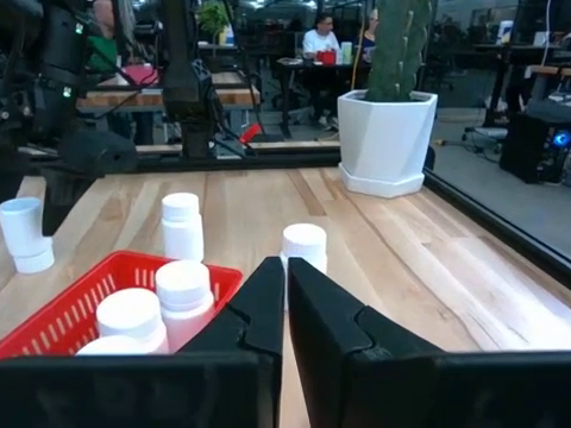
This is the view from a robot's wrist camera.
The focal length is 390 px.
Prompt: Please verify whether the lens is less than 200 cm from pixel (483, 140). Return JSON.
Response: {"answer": false}

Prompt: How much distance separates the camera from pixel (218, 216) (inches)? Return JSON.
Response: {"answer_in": 20.1}

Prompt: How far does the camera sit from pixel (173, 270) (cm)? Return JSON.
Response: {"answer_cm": 25.9}

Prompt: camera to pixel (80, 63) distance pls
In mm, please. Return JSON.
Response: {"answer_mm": 341}

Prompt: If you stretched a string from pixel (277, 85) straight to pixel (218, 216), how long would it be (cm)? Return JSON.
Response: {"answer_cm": 392.5}

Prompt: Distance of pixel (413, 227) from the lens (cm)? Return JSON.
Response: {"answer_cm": 49.7}

